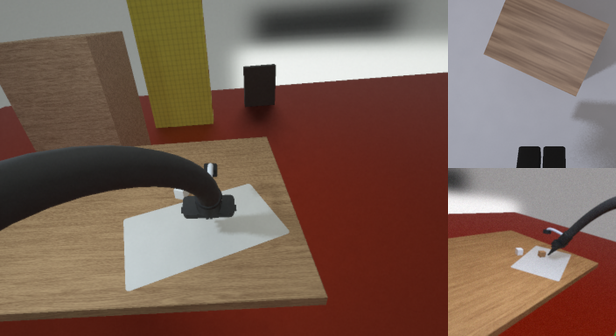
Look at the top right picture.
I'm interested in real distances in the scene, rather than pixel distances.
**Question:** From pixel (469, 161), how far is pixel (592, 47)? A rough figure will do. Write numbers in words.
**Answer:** Nine centimetres.

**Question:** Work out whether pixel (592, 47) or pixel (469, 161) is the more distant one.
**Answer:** Pixel (469, 161).

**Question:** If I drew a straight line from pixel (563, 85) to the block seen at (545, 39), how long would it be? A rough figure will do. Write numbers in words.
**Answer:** Two centimetres.

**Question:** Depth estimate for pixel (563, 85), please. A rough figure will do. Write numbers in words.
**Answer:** Ten centimetres.

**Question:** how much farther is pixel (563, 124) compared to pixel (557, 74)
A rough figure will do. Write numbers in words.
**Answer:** Three centimetres.

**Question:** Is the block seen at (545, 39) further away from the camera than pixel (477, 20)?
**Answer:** No.

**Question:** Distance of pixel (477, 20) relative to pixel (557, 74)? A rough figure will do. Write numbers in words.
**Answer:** Six centimetres.

